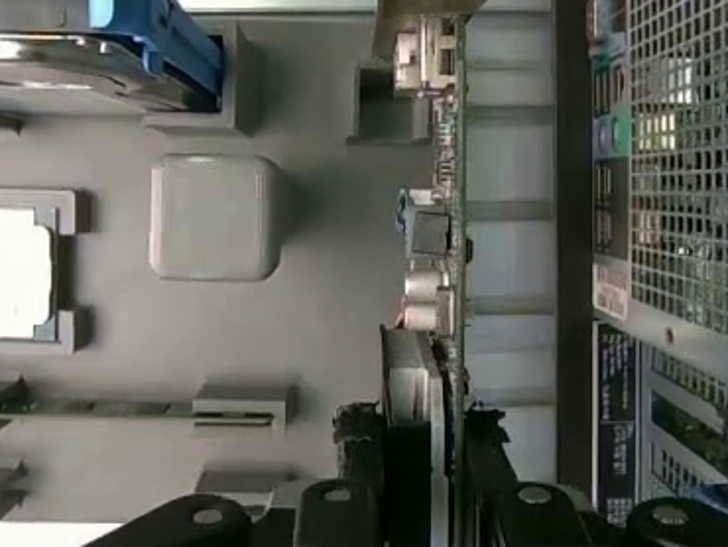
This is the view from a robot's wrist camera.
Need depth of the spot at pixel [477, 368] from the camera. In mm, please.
327
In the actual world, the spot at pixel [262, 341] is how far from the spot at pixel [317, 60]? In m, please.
0.117
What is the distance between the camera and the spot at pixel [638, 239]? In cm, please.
26.1
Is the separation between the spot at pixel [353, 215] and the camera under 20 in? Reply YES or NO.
YES.
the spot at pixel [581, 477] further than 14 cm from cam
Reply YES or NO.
YES.
